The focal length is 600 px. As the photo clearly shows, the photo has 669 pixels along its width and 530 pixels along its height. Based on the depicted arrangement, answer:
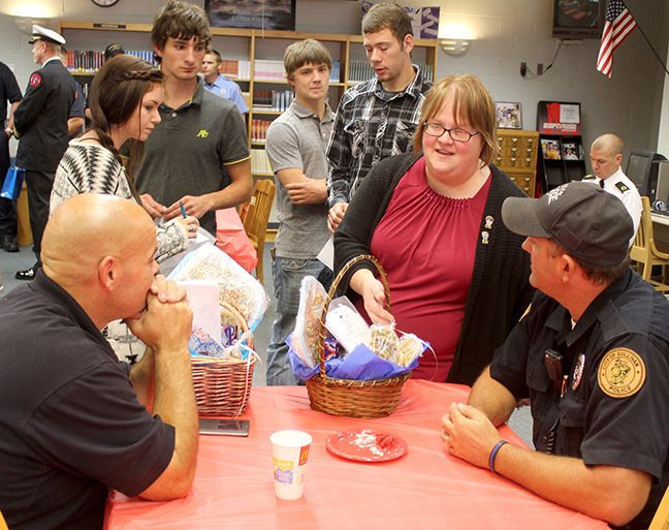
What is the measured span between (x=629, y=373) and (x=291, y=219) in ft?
6.51

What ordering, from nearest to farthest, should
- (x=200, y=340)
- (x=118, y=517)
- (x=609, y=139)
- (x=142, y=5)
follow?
(x=118, y=517) → (x=200, y=340) → (x=609, y=139) → (x=142, y=5)

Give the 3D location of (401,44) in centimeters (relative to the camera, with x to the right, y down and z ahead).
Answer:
(28, -93, 254)

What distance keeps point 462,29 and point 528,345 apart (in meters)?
7.26

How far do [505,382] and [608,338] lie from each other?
39 cm

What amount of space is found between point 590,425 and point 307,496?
0.56 meters

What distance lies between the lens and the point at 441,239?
181cm

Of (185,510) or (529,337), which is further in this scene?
(529,337)

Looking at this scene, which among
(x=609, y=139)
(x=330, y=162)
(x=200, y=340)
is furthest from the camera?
(x=609, y=139)

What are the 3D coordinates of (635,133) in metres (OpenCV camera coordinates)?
(4.26, -1.86, 8.52)

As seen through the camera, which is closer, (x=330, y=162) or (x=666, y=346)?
(x=666, y=346)

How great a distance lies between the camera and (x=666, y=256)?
5.41m

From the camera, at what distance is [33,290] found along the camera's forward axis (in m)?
1.12

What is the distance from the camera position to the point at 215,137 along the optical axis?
2.55 metres

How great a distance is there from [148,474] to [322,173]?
6.98ft

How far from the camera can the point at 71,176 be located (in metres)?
1.66

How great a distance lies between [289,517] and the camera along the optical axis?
1.03m

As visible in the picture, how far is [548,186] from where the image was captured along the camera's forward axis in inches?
313

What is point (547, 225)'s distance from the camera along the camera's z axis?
1281 mm

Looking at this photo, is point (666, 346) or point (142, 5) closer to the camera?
point (666, 346)

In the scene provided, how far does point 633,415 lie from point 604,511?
179 millimetres

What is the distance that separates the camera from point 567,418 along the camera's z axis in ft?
4.06

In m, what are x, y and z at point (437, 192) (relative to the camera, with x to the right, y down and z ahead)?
(0.32, -0.22, 1.87)
